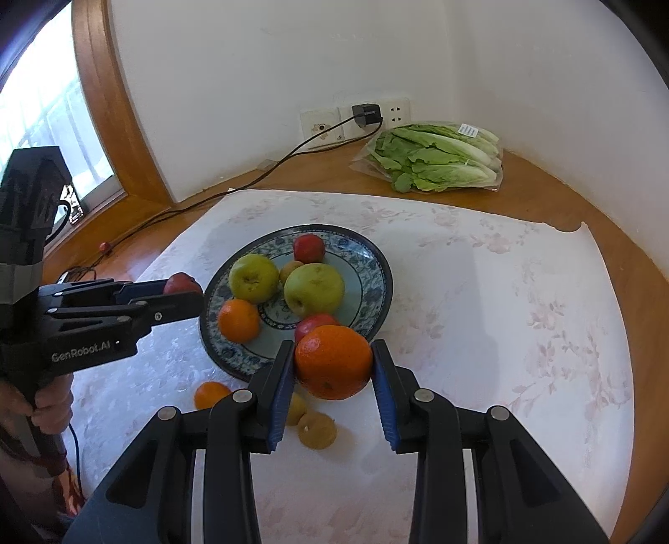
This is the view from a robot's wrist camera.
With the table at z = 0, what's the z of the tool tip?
5.4 centimetres
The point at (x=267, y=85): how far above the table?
18.0 centimetres
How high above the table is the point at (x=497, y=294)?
0.0 centimetres
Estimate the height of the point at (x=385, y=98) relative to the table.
9.8 centimetres
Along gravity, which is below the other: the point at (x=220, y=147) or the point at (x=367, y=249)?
the point at (x=367, y=249)
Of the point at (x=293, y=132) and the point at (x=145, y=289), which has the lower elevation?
the point at (x=293, y=132)
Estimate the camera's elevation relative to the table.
17.2 centimetres
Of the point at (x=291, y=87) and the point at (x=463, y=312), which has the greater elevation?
the point at (x=291, y=87)
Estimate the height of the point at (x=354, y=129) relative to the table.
3.1 centimetres
